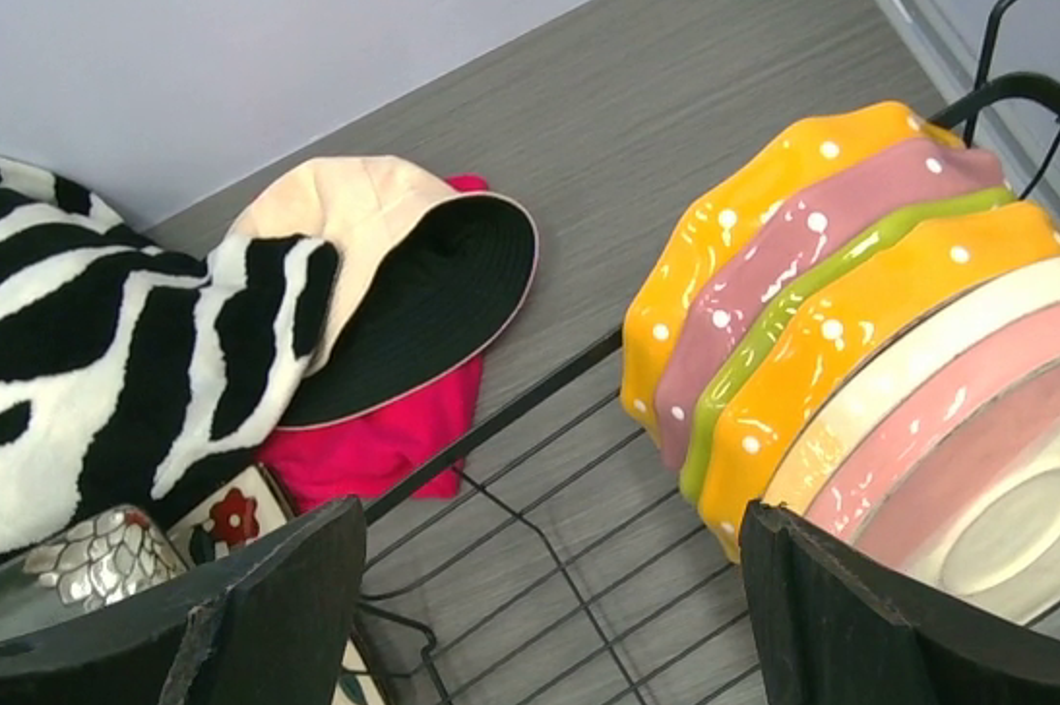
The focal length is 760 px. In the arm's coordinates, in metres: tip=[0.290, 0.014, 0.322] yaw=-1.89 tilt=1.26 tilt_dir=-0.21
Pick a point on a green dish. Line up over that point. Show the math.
Green dish: at (894, 227)
Where the gripper would land: (730, 654)
Gap right in the picture ≈ 0.089 m
Gap up in the picture ≈ 0.127 m
Picture right, in the arm's axes = (cos(yaw), sin(yaw)) = (cos(-1.89), sin(-1.89)) = (-0.314, -0.949)
Picture up, in the arm's axes = (-sin(yaw), cos(yaw)) = (0.949, -0.314)
Move = gap right * picture right + gap up * picture up = 0.089 * (-0.314, -0.949) + 0.127 * (0.949, -0.314) = (0.093, -0.124) m
Target = tip + move = (0.290, 0.014) + (0.093, -0.124) = (0.383, -0.110) m
Length of the move = sqrt(0.093^2 + (-0.124)^2) = 0.155 m
Already lined up (within 0.02 m)? 0.155 >= 0.02, so no
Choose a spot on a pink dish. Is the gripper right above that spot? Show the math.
Pink dish: at (915, 171)
Where the gripper would land: (730, 654)
Gap right in the picture ≈ 0.100 m
Gap up in the picture ≈ 0.154 m
Picture right, in the arm's axes = (cos(yaw), sin(yaw)) = (cos(-1.89), sin(-1.89)) = (-0.314, -0.949)
Picture up, in the arm's axes = (-sin(yaw), cos(yaw)) = (0.949, -0.314)
Move = gap right * picture right + gap up * picture up = 0.100 * (-0.314, -0.949) + 0.154 * (0.949, -0.314) = (0.115, -0.143) m
Target = tip + move = (0.290, 0.014) + (0.115, -0.143) = (0.405, -0.129) m
Length of the move = sqrt(0.115^2 + (-0.143)^2) = 0.184 m
Lined up (within 0.02 m)? 0.184 >= 0.02, so no
